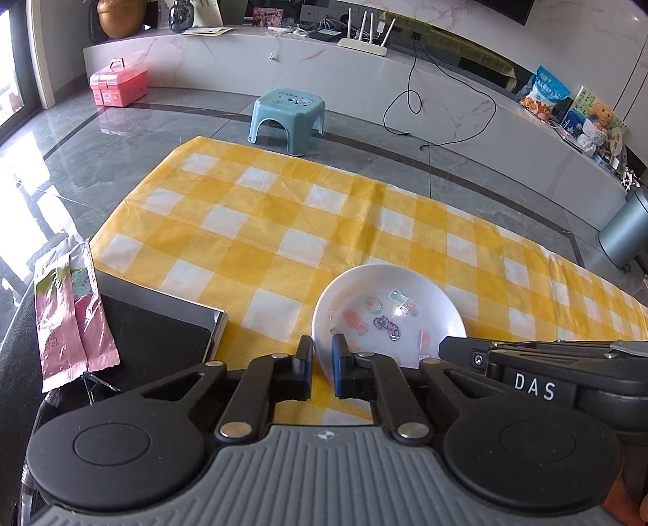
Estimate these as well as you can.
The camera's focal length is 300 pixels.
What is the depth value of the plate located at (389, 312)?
0.185 m

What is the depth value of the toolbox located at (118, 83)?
0.939 m

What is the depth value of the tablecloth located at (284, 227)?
0.223 m

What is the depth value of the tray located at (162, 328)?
0.140 m

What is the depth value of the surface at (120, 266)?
0.179 m

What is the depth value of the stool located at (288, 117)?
0.843 m

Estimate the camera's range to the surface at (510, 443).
0.048 m

